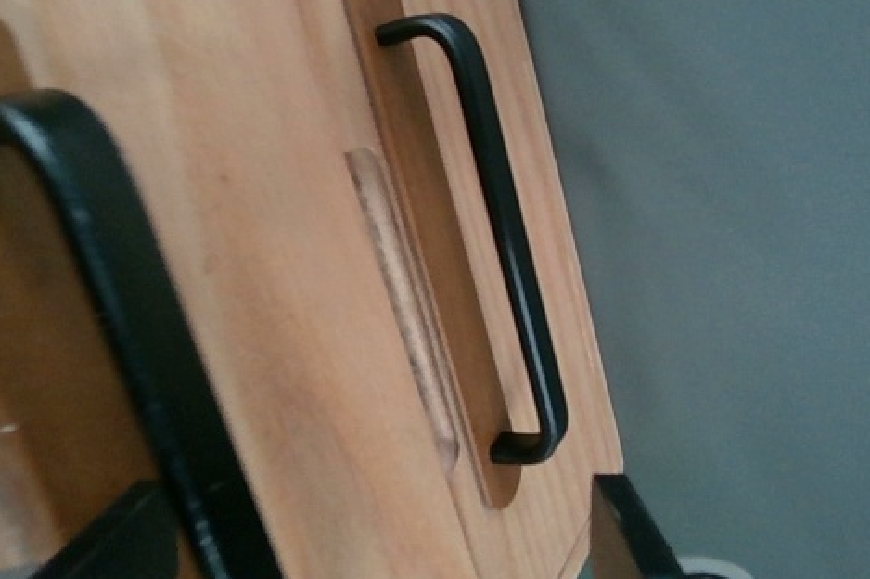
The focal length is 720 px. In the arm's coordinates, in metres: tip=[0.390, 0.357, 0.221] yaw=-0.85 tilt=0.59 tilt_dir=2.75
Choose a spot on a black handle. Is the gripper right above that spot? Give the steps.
Black handle: pixel (449, 32)
Going straight down, the gripper lands at: (373, 487)
Error right in the image ~ -0.044 m, after correcting for the viewing angle (in raw pixels, the point is right of the landing spot)
Error up in the image ~ 0.084 m
Image right, in the arm's axes = (cos(yaw), sin(yaw)) = (cos(-0.85), sin(-0.85)) = (0.660, -0.751)
Image up, in the arm's axes = (-sin(yaw), cos(yaw)) = (0.751, 0.660)
Move = error right * image right + error up * image up = -0.044 * (0.660, -0.751) + 0.084 * (0.751, 0.660) = (0.034, 0.088) m
New position = tip + move = (0.390, 0.357) + (0.034, 0.088) = (0.424, 0.445) m
Length of the move = sqrt(0.034**2 + 0.088**2) = 0.094 m
Lined up (within 0.02 m)? 0.094 >= 0.02, so no
